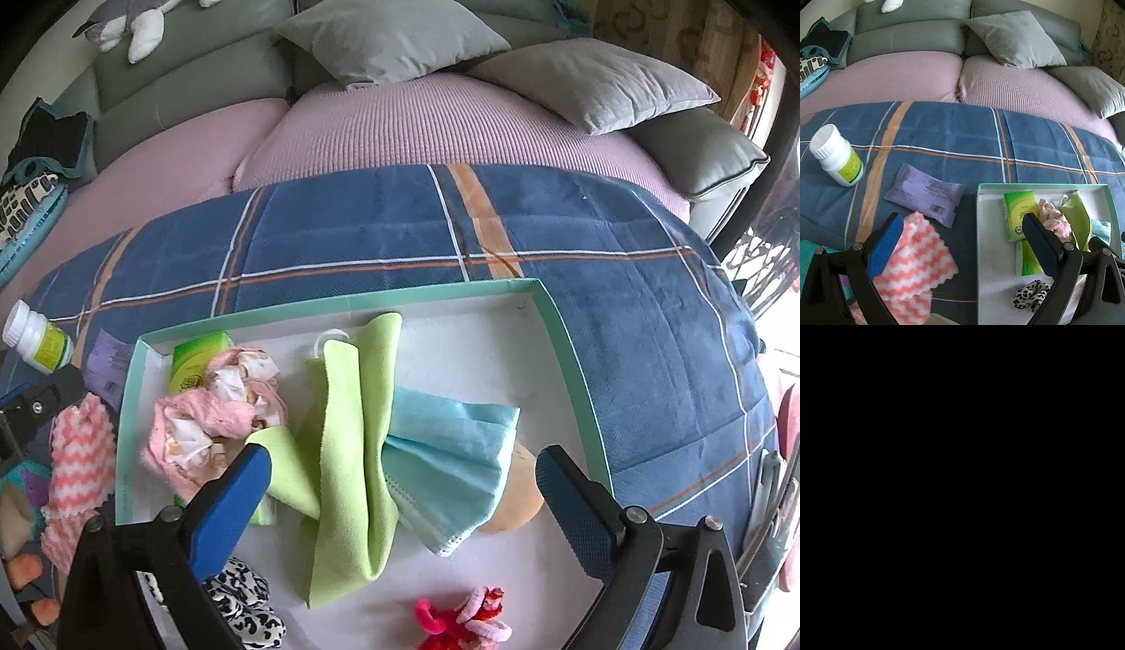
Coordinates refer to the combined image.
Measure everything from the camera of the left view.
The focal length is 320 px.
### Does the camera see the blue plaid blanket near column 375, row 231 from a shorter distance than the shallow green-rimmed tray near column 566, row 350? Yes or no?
no

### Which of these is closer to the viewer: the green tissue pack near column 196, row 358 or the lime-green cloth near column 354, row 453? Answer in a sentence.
The closer one is the lime-green cloth.

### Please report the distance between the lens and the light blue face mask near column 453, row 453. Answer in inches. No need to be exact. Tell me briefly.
5 in.

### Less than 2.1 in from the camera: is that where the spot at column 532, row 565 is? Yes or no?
no

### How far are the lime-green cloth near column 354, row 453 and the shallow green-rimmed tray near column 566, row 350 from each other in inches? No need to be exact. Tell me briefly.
Straight line: 5 in.

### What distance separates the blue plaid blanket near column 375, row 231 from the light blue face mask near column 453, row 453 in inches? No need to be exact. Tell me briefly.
About 8 in, straight-line.

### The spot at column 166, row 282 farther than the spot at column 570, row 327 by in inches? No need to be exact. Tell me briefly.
2 in more distance.

